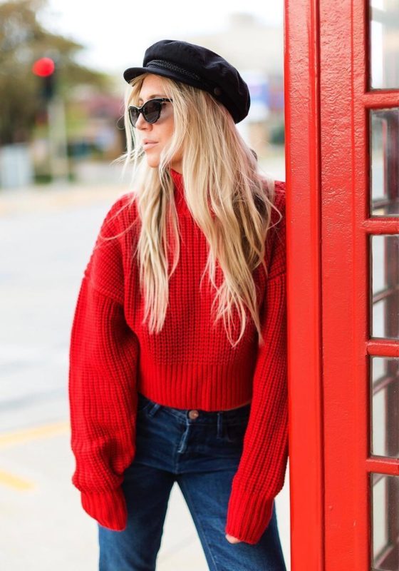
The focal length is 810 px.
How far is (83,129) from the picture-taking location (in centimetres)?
3628

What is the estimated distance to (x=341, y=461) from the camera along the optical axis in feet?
5.43

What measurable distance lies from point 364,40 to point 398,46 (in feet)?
0.35

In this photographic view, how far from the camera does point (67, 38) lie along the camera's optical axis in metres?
32.2

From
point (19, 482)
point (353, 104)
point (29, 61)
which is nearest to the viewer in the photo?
point (353, 104)

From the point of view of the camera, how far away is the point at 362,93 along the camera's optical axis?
4.93 ft

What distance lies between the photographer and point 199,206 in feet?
5.91

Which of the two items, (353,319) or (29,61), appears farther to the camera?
(29,61)

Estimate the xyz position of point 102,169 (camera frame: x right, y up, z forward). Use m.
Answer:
(-3.74, 4.45, 31.03)

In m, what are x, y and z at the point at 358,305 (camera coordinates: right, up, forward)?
(0.31, -0.04, 1.58)

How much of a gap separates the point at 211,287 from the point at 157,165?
30cm

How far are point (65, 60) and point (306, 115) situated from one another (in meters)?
32.6

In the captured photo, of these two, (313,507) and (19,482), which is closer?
(313,507)

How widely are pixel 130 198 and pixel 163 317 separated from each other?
0.32 m

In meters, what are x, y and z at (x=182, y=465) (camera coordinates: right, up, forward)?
(-0.04, -0.43, 1.91)

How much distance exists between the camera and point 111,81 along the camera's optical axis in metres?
36.3

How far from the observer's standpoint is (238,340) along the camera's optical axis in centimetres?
180

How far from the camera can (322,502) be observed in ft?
5.57

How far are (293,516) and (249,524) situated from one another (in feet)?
0.38

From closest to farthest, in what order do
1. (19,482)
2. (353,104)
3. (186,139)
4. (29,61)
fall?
(353,104) < (186,139) < (19,482) < (29,61)

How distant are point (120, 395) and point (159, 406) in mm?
98

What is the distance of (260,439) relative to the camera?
180cm

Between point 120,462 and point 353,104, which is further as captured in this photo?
point 120,462
